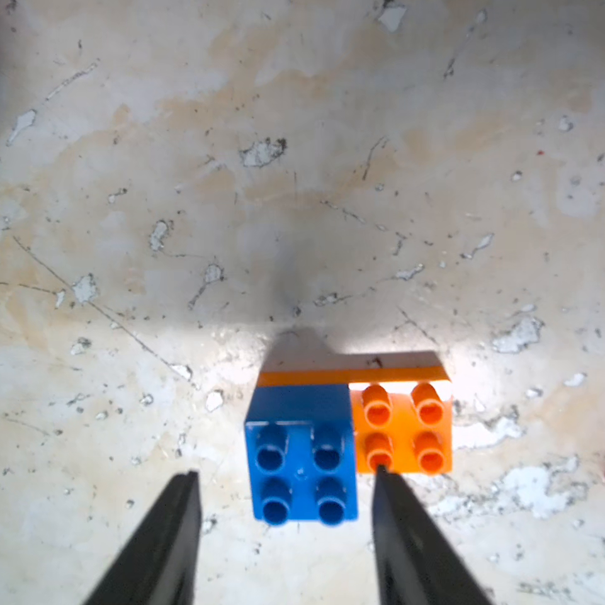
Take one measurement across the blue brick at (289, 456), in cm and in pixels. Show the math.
Actual size ≈ 2.7 cm
Opposite edges: (248, 458), (354, 453)
Apparent size = √((354 - 248)² + (458 - 453)²) = 106 px
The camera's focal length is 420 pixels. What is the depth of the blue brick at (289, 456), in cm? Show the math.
Depth = focal length · actual size / apparent size = 420 · 2.7 / 106 = 10.7 cm
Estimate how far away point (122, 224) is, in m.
0.14
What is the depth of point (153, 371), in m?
0.15
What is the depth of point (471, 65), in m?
0.12
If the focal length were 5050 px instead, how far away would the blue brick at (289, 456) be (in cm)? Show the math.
Depth = focal length · actual size / apparent size = 5050 · 2.7 / 106 = 128.6 cm
